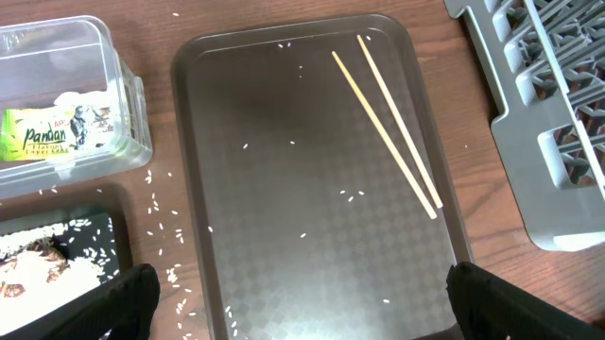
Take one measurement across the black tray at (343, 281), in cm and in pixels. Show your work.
Actual size ~ 30.8 cm
Edge pixels: (191, 205), (446, 166)
Size in the image = sqrt((446 - 191)**2 + (205 - 166)**2) = 258 px
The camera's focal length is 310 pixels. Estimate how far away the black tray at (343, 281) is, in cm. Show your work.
Depth = focal length * actual size / size in the image = 310 * 30.8 / 258 = 37.0 cm
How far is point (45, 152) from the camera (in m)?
0.322
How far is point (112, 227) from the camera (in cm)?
33.2
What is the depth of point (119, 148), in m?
0.276
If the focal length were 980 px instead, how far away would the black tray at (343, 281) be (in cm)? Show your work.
Depth = focal length * actual size / size in the image = 980 * 30.8 / 258 = 117.0 cm
